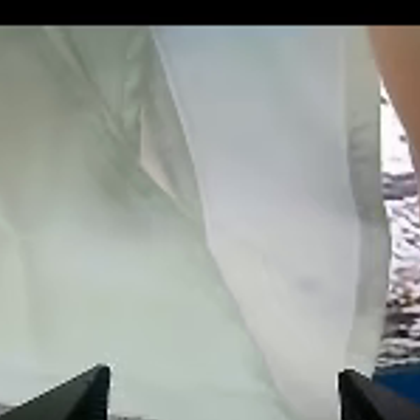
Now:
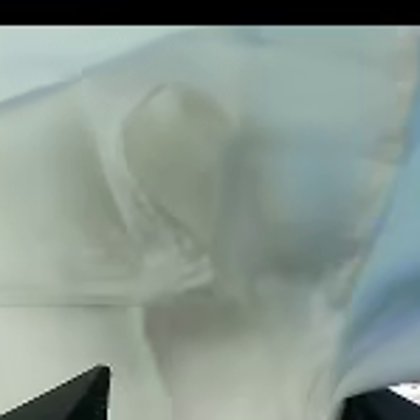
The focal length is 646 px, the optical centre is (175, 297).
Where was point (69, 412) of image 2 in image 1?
on the gripper
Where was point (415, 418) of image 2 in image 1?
on the gripper
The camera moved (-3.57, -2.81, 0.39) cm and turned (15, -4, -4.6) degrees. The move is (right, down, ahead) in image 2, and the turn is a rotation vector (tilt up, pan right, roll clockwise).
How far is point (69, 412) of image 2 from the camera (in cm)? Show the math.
Match in image 1: it moves with the camera, so can't triangulate
Estimated depth ~ 13.7 cm
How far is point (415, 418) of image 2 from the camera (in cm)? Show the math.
Match in image 1: it moves with the camera, so can't triangulate
Estimated depth ~ 13.5 cm
